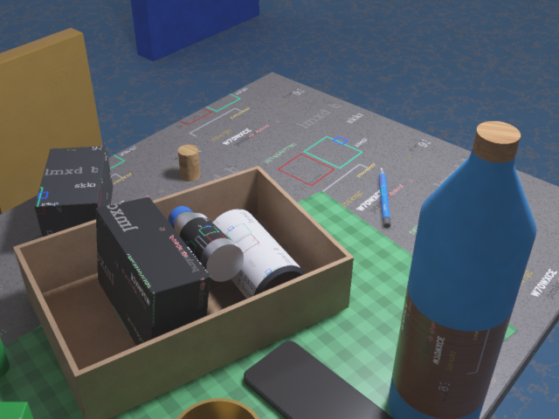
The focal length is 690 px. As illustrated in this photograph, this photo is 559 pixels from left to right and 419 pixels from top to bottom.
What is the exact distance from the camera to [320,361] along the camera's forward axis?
0.702 m

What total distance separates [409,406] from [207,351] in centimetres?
20.1

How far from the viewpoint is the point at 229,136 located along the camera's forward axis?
1.057 metres

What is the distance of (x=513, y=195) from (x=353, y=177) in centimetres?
49.1

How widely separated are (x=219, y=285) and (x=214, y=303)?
0.092 feet

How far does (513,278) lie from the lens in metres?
0.515

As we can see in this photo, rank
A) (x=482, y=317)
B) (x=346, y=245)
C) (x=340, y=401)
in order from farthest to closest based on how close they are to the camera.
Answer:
(x=346, y=245) > (x=340, y=401) > (x=482, y=317)

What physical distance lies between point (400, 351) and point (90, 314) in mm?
347

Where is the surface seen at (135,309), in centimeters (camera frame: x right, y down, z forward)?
(-14.2, 9.9, 68.7)

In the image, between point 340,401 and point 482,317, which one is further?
point 340,401

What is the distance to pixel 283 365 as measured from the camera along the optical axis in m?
0.698

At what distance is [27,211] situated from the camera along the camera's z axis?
0.907 meters

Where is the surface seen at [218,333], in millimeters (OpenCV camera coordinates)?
(-59, 121, 675)

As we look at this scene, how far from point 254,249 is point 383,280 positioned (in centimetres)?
16.6

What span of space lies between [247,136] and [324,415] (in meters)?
0.518

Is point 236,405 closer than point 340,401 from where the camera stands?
Yes

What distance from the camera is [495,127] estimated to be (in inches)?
19.04

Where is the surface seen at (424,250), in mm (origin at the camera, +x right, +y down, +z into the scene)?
(111, 31, 527)

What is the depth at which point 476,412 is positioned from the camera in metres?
0.622

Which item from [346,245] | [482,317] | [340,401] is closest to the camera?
[482,317]

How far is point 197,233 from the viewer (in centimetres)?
73.5

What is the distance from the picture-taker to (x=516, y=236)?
49.5 centimetres
